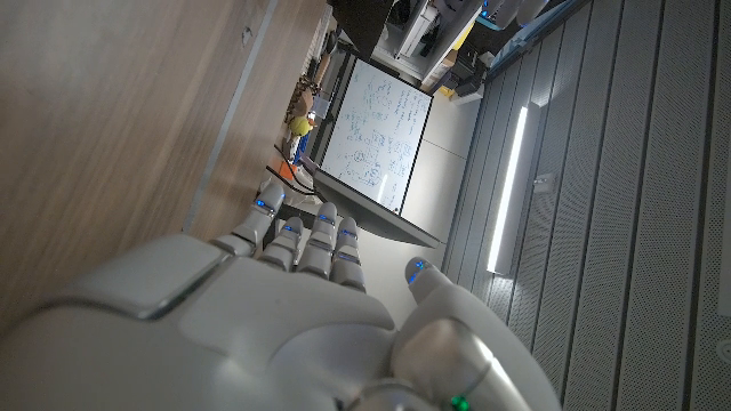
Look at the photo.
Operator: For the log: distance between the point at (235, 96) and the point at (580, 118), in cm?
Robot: 204.0 cm.
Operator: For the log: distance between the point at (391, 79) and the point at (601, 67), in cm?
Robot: 140.9 cm.
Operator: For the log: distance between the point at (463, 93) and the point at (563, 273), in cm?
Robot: 180.3 cm.
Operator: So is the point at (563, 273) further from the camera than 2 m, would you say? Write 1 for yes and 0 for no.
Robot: 0
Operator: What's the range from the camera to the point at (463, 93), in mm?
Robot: 2519 mm.
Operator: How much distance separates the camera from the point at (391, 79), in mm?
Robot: 2234 mm.
